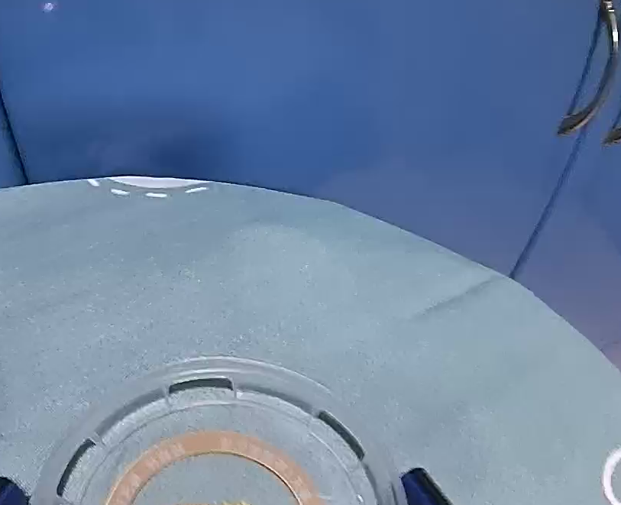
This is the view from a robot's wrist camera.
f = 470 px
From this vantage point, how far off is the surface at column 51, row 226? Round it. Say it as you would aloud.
Seventeen centimetres.
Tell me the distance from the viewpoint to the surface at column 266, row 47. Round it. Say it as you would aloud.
Twenty centimetres.
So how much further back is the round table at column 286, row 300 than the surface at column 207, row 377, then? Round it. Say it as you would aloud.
Three centimetres.
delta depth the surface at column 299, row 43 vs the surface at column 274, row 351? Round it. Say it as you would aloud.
Six centimetres.
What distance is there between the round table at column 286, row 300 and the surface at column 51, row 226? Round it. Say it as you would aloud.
Ten centimetres.
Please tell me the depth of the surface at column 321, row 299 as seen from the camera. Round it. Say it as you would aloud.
Sixteen centimetres.
